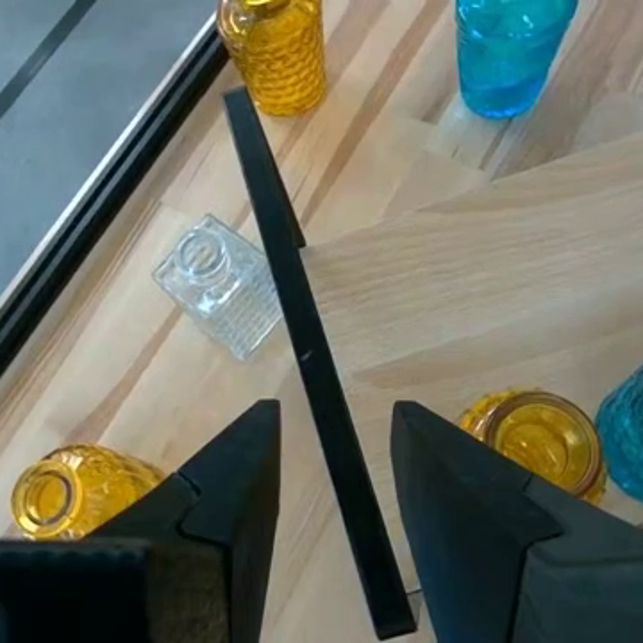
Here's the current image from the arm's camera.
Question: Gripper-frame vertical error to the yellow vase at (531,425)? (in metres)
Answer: Down 0.038 metres.

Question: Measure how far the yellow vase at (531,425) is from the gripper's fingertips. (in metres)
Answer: 0.102 metres.

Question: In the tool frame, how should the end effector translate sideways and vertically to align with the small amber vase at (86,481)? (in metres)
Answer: Left 0.111 metres, down 0.112 metres.

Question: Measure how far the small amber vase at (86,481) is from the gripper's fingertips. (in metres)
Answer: 0.212 metres.

